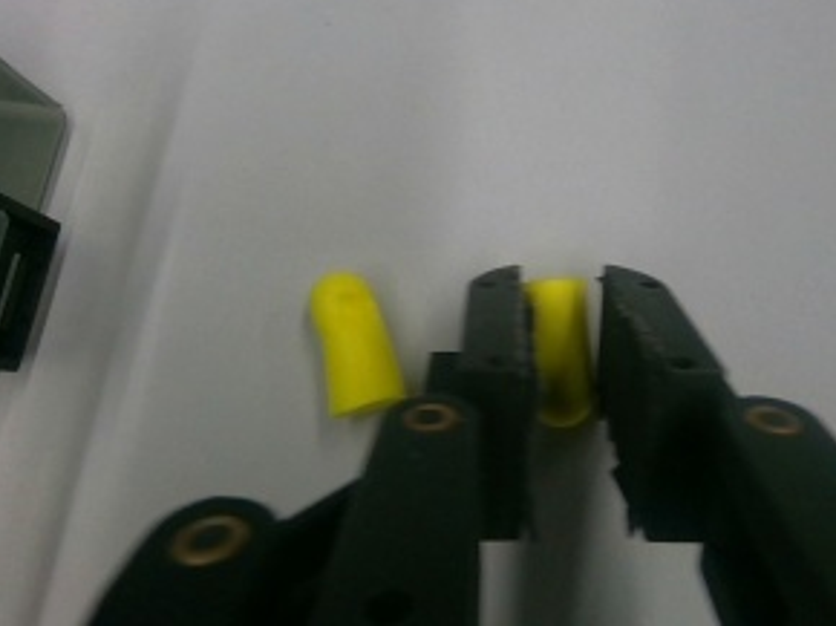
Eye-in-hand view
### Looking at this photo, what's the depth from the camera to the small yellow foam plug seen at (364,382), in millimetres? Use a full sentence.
Looking through the camera, the small yellow foam plug seen at (364,382) is about 102 millimetres away.

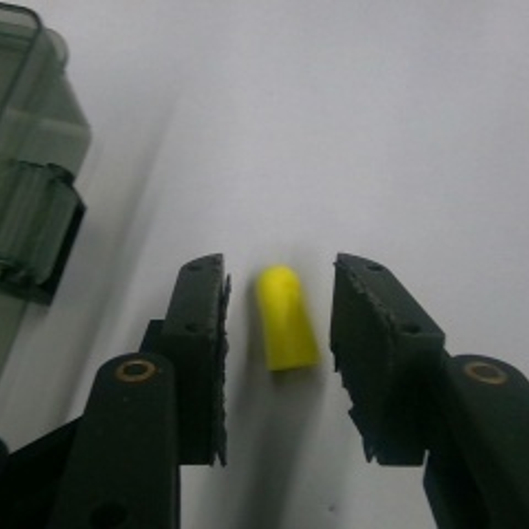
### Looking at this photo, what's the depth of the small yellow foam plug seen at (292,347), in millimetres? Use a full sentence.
Looking through the camera, the small yellow foam plug seen at (292,347) is about 109 millimetres away.

